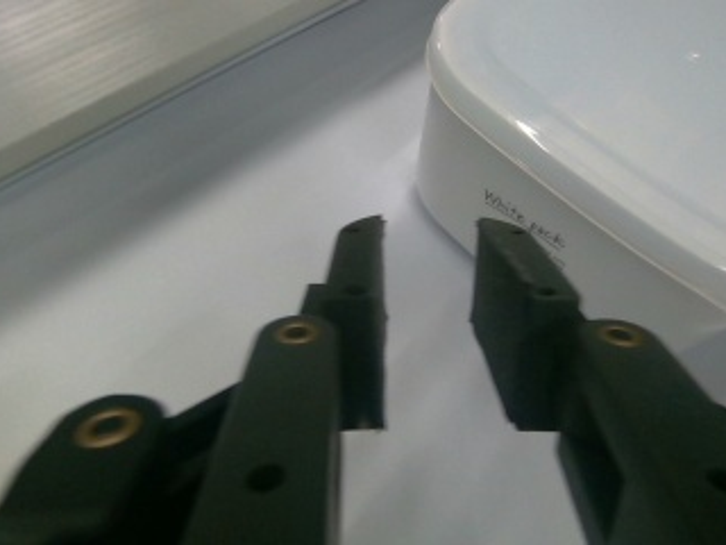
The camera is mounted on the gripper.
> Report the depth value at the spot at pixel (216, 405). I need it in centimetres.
7.2 cm
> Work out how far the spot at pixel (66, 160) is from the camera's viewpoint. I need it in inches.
7.0 in
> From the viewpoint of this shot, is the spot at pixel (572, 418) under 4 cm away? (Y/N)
N
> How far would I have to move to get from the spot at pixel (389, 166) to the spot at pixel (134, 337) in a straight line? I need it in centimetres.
10.3 cm
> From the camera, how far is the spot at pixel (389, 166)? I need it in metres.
0.186 m
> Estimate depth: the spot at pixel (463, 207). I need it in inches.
6.0 in
